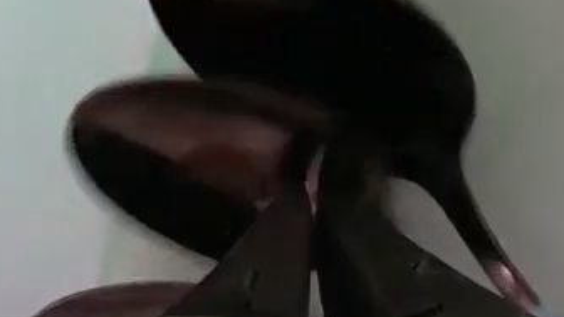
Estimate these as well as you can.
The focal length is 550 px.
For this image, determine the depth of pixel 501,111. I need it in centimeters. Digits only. 10.6
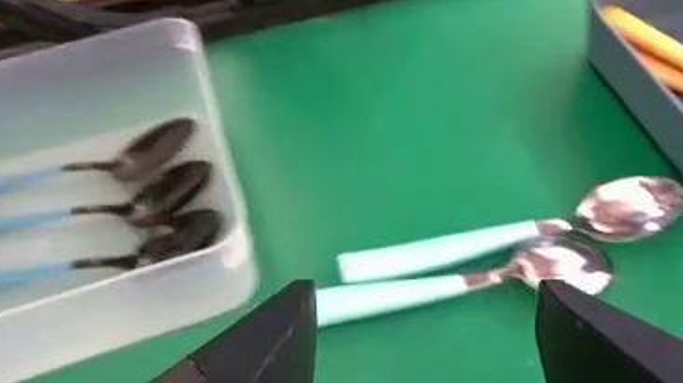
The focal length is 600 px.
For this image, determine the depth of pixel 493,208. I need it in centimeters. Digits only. 34.5
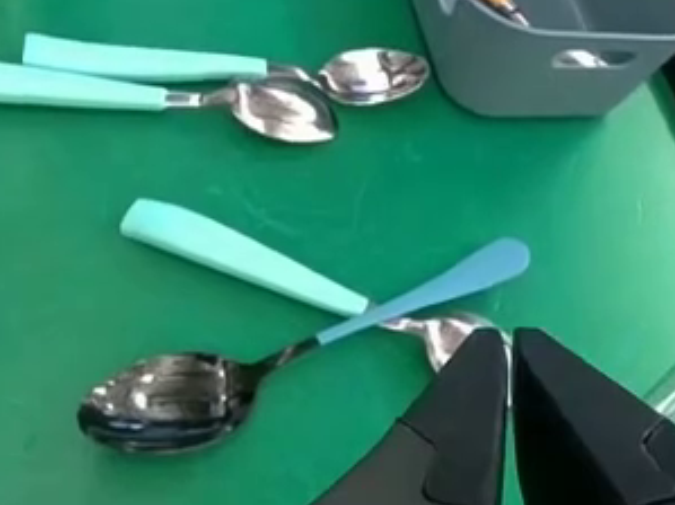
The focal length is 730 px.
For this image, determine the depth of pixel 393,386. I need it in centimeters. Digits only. 31.4
